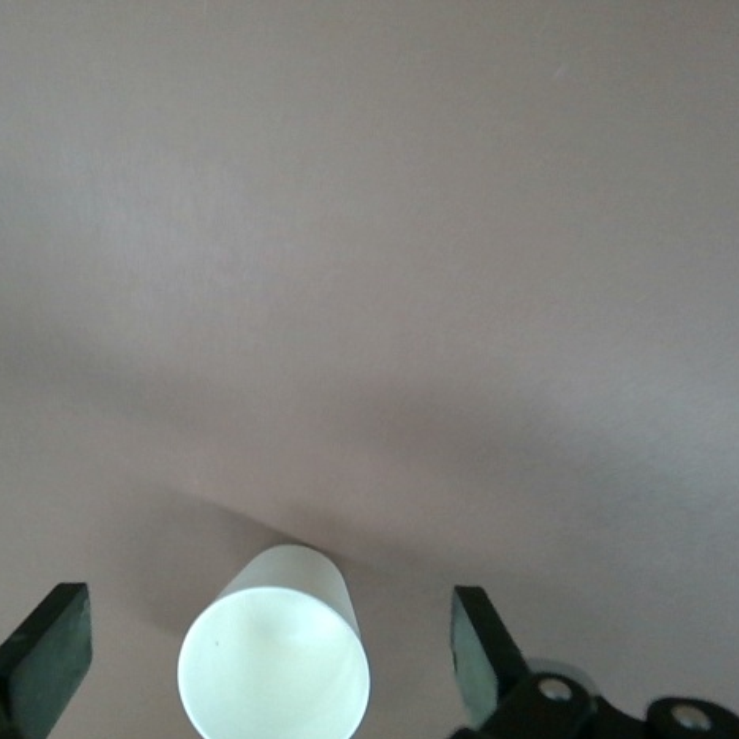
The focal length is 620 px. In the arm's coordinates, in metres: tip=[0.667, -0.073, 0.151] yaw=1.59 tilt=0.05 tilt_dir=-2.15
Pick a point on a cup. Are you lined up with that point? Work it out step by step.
Cup: pixel (301, 663)
Going straight down, the gripper lands at: (302, 488)
Error right in the image ≈ -0.001 m
Error up in the image ≈ -0.082 m
Image right, in the arm's axes = (cos(yaw), sin(yaw)) = (cos(1.59), sin(1.59)) = (-0.019, 1.000)
Image up, in the arm's axes = (-sin(yaw), cos(yaw)) = (-1.000, -0.019)
Move = error right * image right + error up * image up = -0.001 * (-0.019, 1.000) + (-0.082) * (-1.000, -0.019) = (0.082, 0.001) m
New position = tip + move = (0.667, -0.073) + (0.082, 0.001) = (0.749, -0.072) m
Length of the move = sqrt(0.082^2 + 0.001^2) = 0.082 m
Lined up (within 0.02 m)? 0.082 >= 0.02, so no
